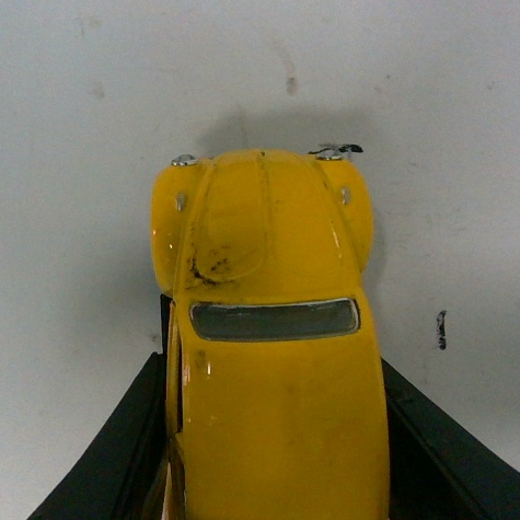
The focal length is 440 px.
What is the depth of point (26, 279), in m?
0.11
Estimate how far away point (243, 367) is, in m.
0.07
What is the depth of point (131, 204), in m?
0.11
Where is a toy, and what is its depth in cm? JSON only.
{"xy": [262, 232], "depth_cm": 8.3}
